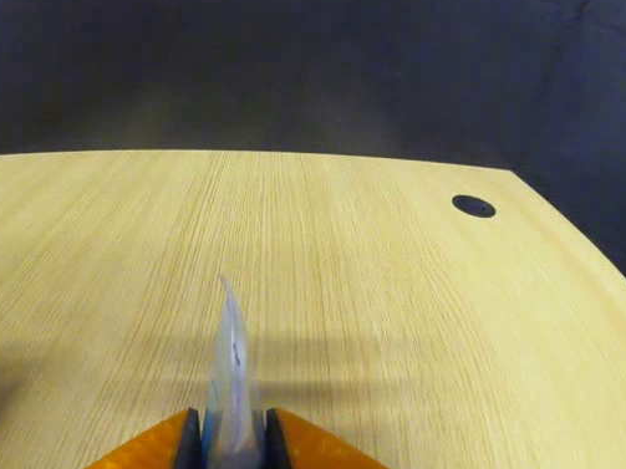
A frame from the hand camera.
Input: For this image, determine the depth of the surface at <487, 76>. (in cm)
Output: 45.7
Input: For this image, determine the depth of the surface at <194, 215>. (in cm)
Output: 38.2
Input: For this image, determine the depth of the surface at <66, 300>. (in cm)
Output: 25.9
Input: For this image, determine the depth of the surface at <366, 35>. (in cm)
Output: 42.1
